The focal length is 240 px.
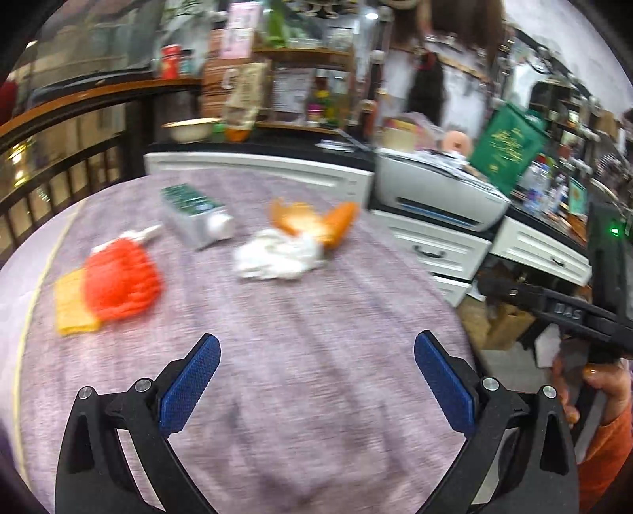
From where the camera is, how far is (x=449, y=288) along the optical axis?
2.562ft

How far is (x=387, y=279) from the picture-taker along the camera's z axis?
274 millimetres

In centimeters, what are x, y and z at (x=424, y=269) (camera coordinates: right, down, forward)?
(14.2, 0.5, 30.1)

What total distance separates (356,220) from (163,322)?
307 mm

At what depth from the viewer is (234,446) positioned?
11.8 cm

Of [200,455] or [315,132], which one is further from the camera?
[315,132]

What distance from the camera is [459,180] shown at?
0.534 metres

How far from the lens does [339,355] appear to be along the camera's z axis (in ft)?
0.617

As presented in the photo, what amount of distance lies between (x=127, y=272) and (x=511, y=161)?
95.9cm

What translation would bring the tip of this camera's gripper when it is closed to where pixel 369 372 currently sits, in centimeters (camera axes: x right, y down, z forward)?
(4.2, 5.1, 4.7)

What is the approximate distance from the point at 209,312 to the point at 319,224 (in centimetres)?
15.0

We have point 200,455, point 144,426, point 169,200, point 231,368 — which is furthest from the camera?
point 169,200

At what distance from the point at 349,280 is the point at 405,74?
946 mm

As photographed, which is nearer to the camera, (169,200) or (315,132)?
(169,200)

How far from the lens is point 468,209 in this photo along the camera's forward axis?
0.585m

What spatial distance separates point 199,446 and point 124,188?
0.557m

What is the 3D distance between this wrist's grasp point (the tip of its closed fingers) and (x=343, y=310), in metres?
0.101

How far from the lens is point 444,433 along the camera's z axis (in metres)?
0.134

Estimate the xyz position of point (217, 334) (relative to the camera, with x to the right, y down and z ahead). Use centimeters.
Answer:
(-8.4, 5.8, 18.7)

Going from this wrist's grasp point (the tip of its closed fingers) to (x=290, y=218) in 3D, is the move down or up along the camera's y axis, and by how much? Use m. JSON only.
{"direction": "up", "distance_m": 0.088}

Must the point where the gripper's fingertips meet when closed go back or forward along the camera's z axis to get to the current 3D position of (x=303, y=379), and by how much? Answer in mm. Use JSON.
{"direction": "forward", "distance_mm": 37}

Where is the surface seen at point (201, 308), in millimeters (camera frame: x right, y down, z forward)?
(-107, 40, 205)

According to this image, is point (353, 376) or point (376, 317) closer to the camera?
point (353, 376)

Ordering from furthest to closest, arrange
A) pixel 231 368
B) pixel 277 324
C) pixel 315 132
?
pixel 315 132 → pixel 277 324 → pixel 231 368

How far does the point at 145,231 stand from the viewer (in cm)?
25.0

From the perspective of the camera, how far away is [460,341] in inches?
8.26

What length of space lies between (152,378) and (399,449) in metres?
0.189
